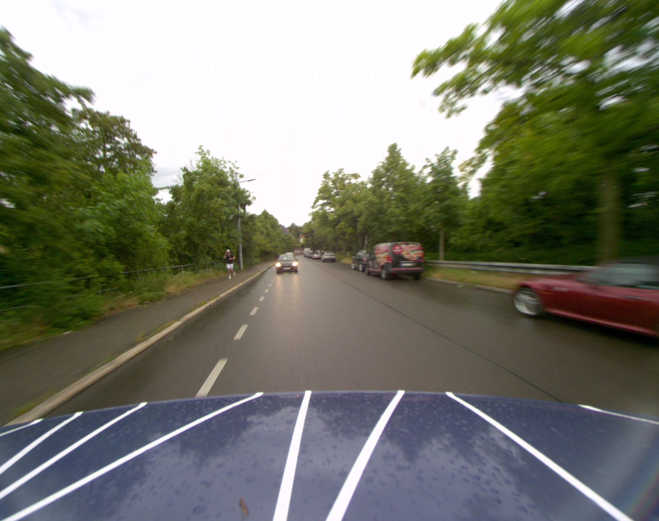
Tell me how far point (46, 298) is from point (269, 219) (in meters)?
55.1

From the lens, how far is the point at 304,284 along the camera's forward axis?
1418cm

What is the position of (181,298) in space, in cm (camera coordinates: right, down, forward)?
(-574, 146, 1020)

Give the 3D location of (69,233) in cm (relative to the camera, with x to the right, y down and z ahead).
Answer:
(-746, -76, 729)

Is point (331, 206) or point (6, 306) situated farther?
point (331, 206)

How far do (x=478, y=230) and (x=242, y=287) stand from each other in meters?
14.2

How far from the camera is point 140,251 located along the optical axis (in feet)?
33.2

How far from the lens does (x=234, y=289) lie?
12.5 metres

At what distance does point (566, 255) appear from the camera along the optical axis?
1222 cm

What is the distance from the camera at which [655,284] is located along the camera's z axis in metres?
4.04

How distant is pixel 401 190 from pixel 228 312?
577 inches

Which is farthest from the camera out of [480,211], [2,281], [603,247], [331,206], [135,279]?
[331,206]

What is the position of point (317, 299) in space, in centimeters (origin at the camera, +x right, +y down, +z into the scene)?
(-47, 136, 960)

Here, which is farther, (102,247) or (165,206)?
(165,206)

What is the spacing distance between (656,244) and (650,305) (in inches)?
311

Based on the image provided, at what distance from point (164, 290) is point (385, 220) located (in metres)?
14.9

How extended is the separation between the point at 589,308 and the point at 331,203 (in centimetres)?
3636

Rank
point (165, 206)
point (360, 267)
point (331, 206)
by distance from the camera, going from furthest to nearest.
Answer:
point (331, 206), point (360, 267), point (165, 206)

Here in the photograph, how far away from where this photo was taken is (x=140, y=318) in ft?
23.1

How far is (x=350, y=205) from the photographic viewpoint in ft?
94.3

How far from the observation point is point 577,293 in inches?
198

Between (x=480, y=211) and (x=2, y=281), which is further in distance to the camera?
(x=480, y=211)

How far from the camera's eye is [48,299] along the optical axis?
5195 millimetres
